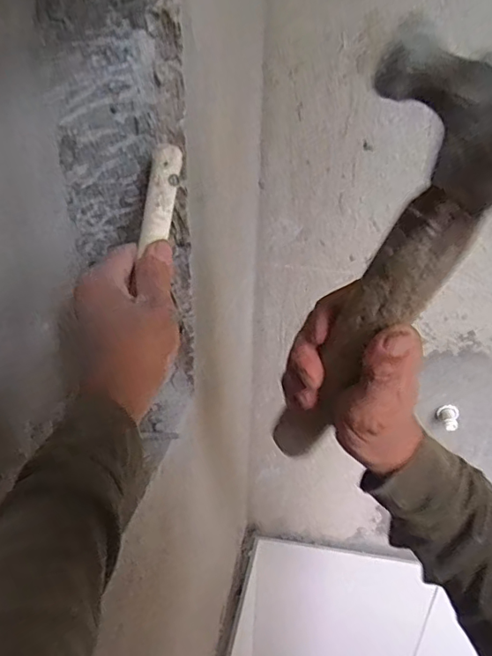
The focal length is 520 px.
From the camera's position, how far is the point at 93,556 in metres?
0.264

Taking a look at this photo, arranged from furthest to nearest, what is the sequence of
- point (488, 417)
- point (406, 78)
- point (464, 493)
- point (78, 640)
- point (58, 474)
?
1. point (488, 417)
2. point (464, 493)
3. point (58, 474)
4. point (78, 640)
5. point (406, 78)

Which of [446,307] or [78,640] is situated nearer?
[78,640]

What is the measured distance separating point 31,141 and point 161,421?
0.808 ft

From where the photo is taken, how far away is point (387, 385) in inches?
11.04

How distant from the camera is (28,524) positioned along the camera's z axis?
0.825 ft

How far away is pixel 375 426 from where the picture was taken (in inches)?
11.51

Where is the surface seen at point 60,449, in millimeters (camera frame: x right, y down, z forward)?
(-98, 65, 281)

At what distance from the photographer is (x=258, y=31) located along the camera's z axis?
2.236 feet

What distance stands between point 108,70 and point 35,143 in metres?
0.076

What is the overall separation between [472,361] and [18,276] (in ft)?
2.222

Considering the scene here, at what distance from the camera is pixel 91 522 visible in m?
0.271

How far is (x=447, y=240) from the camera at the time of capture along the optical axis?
227 mm

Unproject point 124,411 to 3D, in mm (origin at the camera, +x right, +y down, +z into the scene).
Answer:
(-73, 51, 318)

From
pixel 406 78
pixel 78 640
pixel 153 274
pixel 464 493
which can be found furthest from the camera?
pixel 153 274

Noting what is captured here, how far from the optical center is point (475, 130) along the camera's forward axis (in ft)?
0.650

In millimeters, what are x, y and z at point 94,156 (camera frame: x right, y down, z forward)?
(-118, -135, 434)

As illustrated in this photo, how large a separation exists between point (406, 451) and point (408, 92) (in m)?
0.211

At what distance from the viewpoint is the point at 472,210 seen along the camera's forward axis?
0.216 metres

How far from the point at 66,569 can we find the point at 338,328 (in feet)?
0.621

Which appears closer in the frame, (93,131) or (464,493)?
(464,493)

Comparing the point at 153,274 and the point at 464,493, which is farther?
the point at 153,274

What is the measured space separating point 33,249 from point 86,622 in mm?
261
